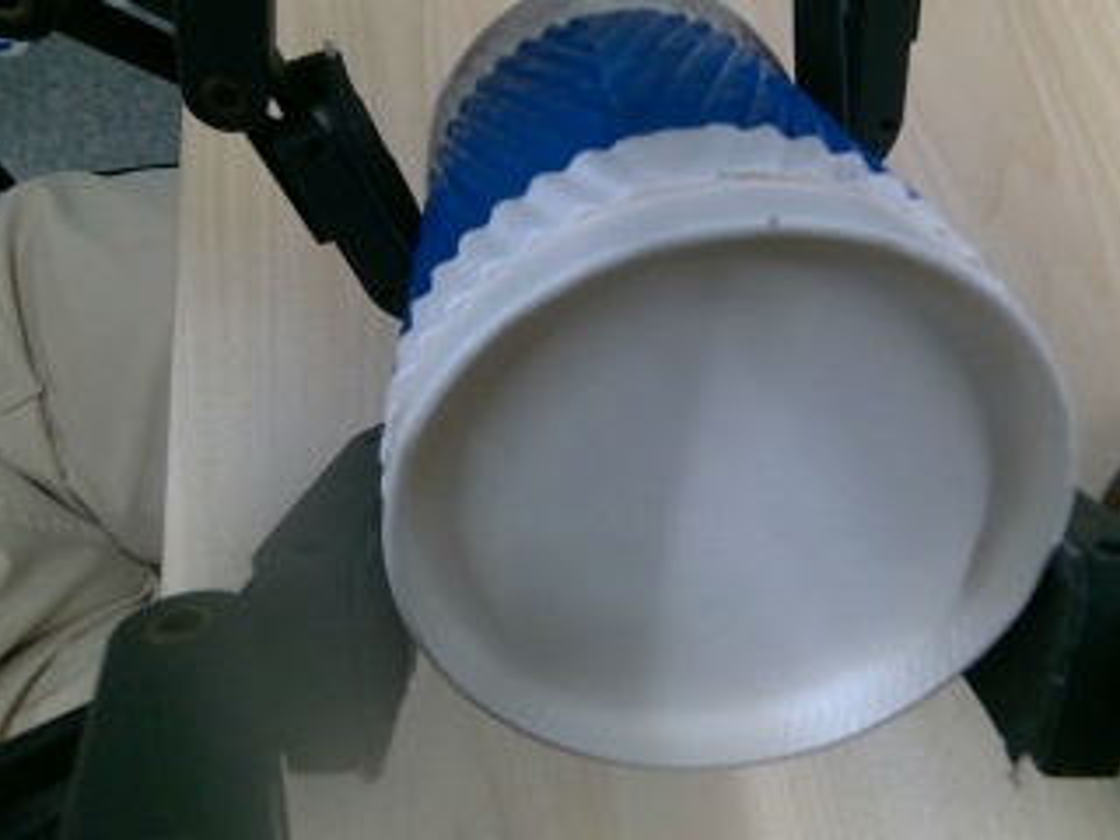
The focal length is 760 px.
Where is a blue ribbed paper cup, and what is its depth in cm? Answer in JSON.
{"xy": [729, 456], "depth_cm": 6.9}
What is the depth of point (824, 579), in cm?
7.5
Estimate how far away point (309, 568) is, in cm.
7.0
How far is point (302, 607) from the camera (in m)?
0.07
